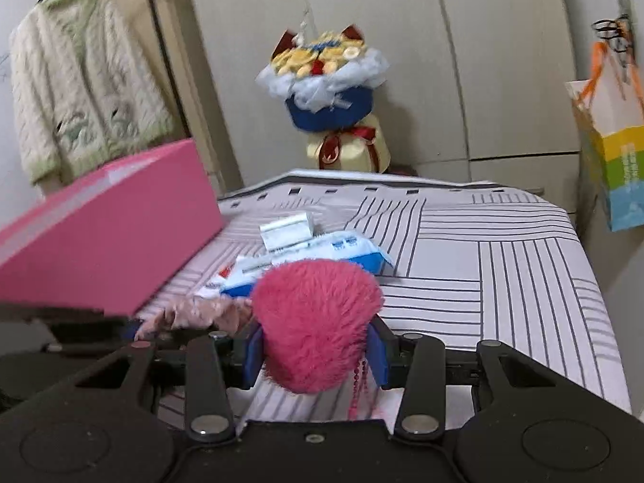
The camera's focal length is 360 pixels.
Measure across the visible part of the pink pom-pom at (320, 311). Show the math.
Actual size: about 5.2 cm
Endpoints: (309, 260), (336, 386)
Size in the image = sqrt((336 - 309)^2 + (386 - 260)^2) = 129 px
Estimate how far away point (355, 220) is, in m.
0.363
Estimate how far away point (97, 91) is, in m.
0.948
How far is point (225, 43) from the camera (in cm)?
93.1
